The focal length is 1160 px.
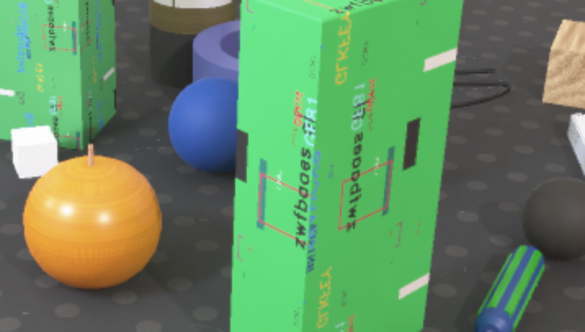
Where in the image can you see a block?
(33, 151)

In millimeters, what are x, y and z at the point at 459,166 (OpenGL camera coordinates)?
(102, 0, -716)

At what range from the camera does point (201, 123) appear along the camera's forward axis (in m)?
0.655

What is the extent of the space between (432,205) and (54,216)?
172 millimetres

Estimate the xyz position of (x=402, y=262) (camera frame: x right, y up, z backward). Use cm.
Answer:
(4.8, -4.2, -51.5)

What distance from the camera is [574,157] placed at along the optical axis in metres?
0.735

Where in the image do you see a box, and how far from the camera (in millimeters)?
(339, 167), 455 millimeters

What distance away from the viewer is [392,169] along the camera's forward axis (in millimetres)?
484

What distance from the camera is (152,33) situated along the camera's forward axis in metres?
0.806

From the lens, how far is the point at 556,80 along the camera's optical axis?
807 mm

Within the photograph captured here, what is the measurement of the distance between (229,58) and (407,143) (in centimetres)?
26.5

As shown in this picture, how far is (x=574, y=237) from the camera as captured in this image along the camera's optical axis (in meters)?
0.593

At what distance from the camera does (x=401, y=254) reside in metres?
0.511

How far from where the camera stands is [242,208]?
1.567ft

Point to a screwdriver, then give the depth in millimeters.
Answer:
[502,308], 539 millimeters
